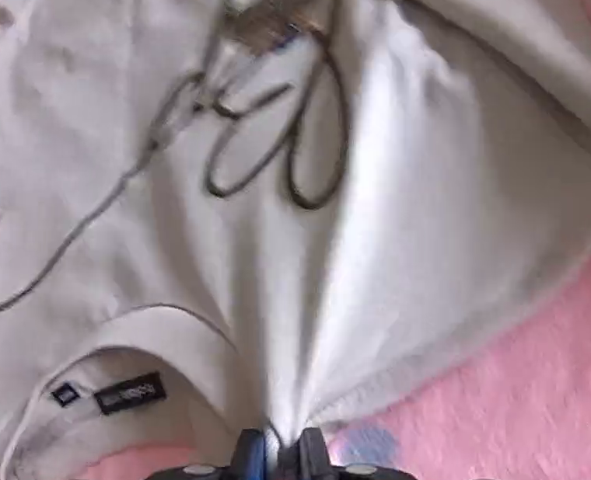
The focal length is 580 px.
(1) distance from camera to the surface at (461, 93)? I need it in cm. Digits only.
Solution: 18.1
(2) Measure the surface at (528, 306) to the surface at (461, 93), straight line. I need it in cm. Digits only.
Solution: 7.5
(3) Depth to the surface at (581, 231), please. I need it in cm. Digits only.
Solution: 14.6
(4) Which of the surface at (156, 450) or the surface at (426, 411) is the shorter distance from the camera?
Solution: surface at (426, 411)
(5) How far is the surface at (528, 306) from where the picture was taken? I need it in cm. Digits only.
Solution: 14.5
(6) Give me the depth of the surface at (531, 349). I need it in cm. Digits only.
Solution: 14.0
(7) I want to know how far the surface at (396, 285) is from the camera. I need it in cm. Digits only.
Solution: 16.6
(8) How far off is the surface at (396, 285) from the surface at (156, 450)? I need it in cm. Digits only.
Solution: 10.0
